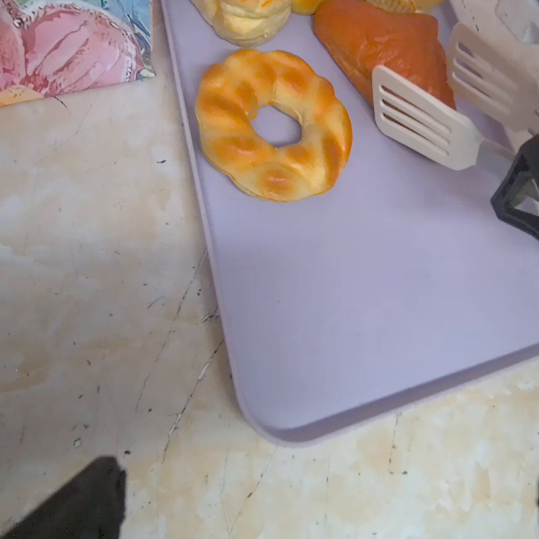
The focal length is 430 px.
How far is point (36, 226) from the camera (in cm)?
22.7
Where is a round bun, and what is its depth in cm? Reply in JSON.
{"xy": [251, 80], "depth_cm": 27.8}
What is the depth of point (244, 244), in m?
0.263
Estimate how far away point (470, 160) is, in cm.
28.4
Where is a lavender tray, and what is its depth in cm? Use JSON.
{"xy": [382, 294], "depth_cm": 28.6}
